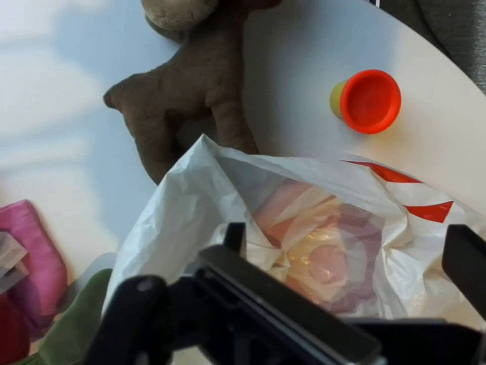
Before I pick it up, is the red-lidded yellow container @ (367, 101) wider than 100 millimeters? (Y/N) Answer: N
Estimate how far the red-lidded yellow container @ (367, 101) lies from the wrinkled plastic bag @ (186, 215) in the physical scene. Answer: 173 millimeters
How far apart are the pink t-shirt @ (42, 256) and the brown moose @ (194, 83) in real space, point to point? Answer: 217 millimeters
